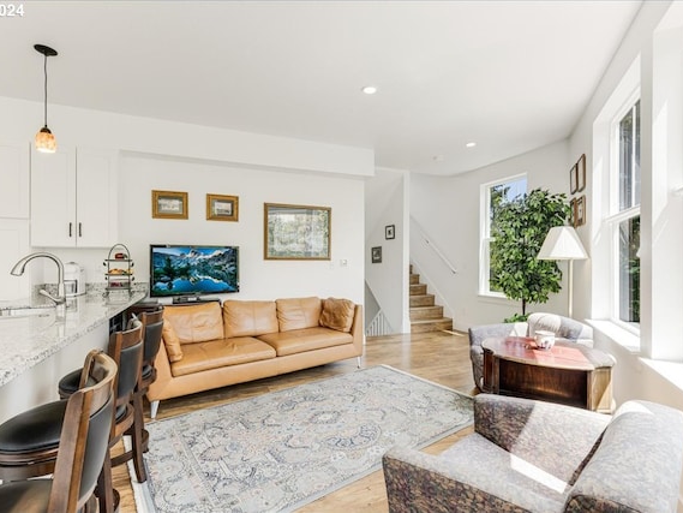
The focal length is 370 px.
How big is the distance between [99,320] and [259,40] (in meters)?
2.08

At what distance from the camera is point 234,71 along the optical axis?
119 inches

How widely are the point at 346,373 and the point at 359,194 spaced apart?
2.69 m

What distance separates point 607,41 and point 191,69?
315 centimetres

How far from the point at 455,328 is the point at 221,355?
445 centimetres

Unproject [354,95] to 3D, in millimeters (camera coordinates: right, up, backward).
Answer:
(127, 1512, -3439)

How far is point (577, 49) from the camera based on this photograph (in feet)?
8.73

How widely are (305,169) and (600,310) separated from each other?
3731 millimetres

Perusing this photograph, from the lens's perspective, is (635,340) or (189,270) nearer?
(635,340)

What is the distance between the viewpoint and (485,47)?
8.61 feet

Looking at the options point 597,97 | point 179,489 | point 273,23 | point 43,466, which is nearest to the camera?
point 43,466

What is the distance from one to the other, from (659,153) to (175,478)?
336 centimetres

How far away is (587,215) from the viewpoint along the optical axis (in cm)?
366

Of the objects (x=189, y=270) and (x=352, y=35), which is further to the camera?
(x=189, y=270)

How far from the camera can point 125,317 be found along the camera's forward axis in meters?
3.75

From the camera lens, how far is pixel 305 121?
414 cm

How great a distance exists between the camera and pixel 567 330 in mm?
3248

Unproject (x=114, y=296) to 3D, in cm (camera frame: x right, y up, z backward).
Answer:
(-223, -39, -368)

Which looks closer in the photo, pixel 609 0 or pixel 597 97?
pixel 609 0

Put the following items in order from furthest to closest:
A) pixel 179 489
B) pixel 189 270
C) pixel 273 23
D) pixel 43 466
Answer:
pixel 189 270, pixel 273 23, pixel 179 489, pixel 43 466

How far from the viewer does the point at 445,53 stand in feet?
8.87

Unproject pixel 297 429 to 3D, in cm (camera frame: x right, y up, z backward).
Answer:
(-32, -127, -271)

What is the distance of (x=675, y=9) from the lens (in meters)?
1.89
